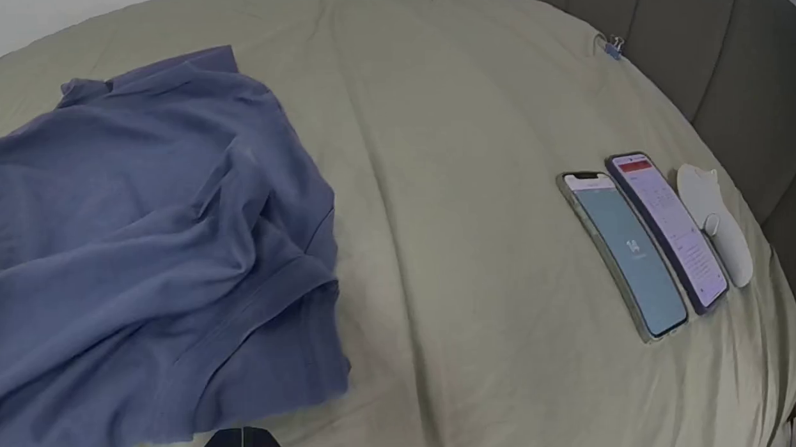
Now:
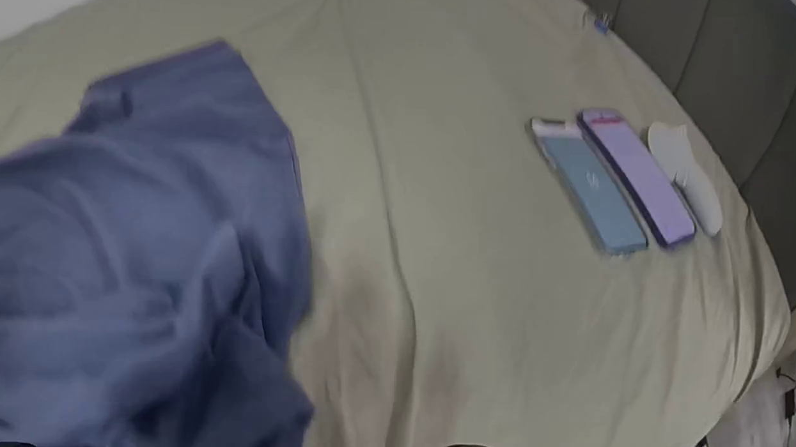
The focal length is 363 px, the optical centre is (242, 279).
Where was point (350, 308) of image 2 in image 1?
out of view
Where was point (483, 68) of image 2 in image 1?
[501, 106]
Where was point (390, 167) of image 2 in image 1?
[408, 247]
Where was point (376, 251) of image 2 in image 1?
[393, 373]
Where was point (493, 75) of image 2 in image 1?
[512, 114]
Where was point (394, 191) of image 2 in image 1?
[413, 282]
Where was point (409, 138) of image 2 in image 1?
[428, 204]
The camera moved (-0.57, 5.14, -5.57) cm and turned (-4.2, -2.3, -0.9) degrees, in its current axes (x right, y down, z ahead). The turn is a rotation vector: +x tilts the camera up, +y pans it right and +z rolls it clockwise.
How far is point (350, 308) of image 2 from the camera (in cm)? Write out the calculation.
Same point in image 1: out of view, so can't triangulate
Depth by eye ~ 20.0 cm
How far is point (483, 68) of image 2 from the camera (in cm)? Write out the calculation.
Same point in image 1: (501, 106)
Lens distortion: too large to triangulate
Depth by eye ~ 29.0 cm
